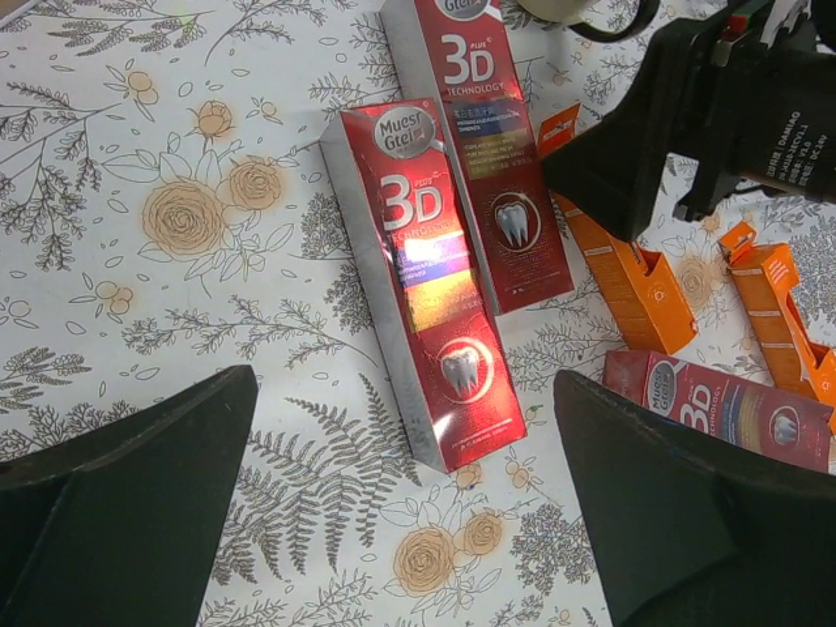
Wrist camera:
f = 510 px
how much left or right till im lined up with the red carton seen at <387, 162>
Left 1.0 cm.
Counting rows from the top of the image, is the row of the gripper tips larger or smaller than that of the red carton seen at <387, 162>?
Larger.
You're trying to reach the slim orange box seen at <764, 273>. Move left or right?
Right.
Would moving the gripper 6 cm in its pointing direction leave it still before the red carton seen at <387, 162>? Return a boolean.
True
